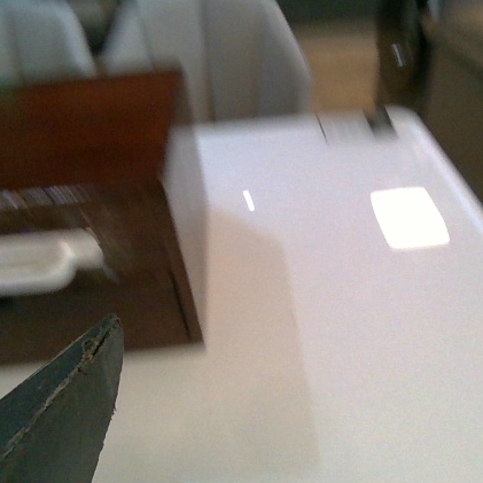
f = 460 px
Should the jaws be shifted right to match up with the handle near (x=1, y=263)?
no
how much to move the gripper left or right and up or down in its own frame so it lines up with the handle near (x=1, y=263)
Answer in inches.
Move 8.4 in to the left and 5.0 in down.
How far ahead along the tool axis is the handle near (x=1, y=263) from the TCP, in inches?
Around 8.2 in to go.
